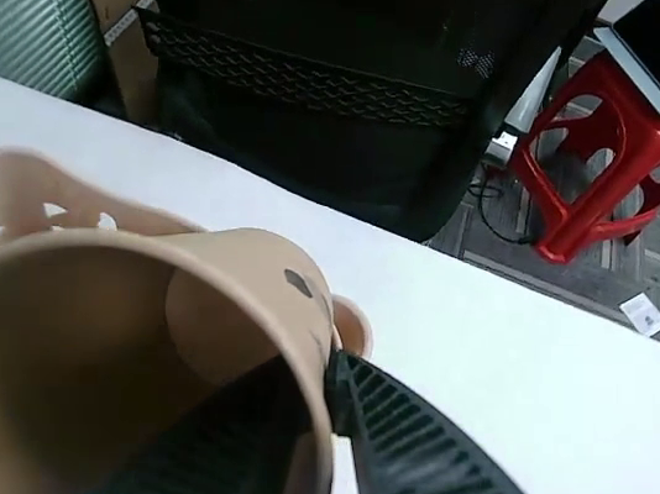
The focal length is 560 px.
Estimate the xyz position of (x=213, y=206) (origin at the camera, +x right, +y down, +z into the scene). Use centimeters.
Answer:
(-8.1, -2.8, 39.1)

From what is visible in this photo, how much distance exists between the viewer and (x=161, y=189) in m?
0.39

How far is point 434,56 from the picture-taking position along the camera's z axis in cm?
55.7

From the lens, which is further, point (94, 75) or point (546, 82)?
point (94, 75)

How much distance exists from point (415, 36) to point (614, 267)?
0.99 metres

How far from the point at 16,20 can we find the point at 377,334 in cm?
93.9

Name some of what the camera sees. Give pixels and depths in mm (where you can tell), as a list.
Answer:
- black chair [349, 80]: 606 mm
- brown paper cup [103, 341]
- red stool [633, 131]: 1051 mm

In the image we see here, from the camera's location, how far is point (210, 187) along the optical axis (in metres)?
0.40

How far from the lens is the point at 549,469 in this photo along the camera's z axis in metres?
0.34

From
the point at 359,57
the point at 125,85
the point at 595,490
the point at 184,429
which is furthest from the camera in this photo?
the point at 125,85

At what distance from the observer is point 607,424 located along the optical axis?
1.190 feet

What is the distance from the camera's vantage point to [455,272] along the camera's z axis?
1.322 ft

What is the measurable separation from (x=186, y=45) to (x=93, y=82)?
0.64 meters

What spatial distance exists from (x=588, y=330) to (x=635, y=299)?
1.01 m

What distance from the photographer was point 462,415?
0.34m

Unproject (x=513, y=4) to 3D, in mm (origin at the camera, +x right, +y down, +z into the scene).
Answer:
(152, -201, 466)

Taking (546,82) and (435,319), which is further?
(546,82)

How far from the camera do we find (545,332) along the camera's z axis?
15.38 inches
